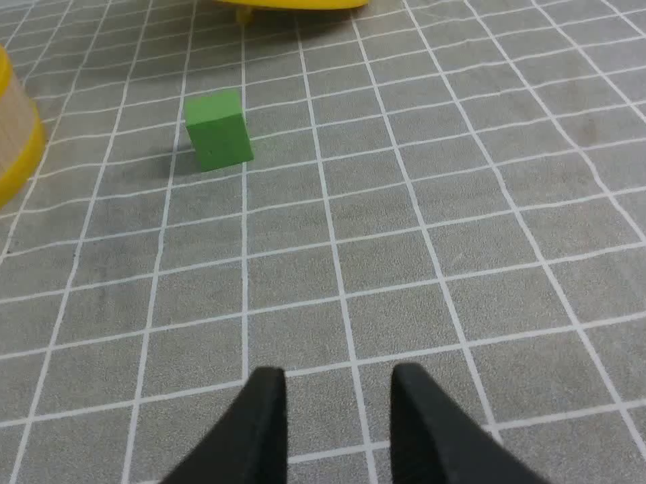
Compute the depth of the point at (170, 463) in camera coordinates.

I'd say 0.239m.

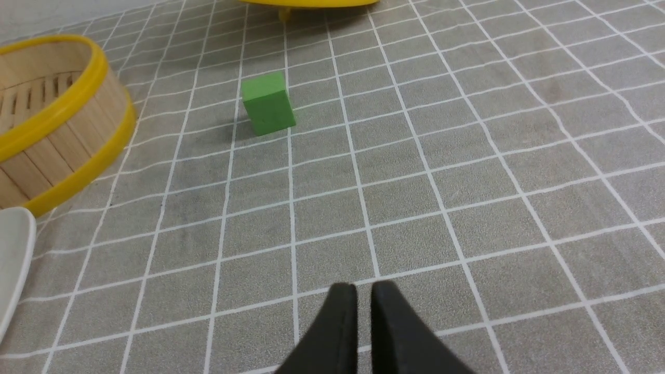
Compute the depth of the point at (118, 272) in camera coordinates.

I'd say 0.305m.

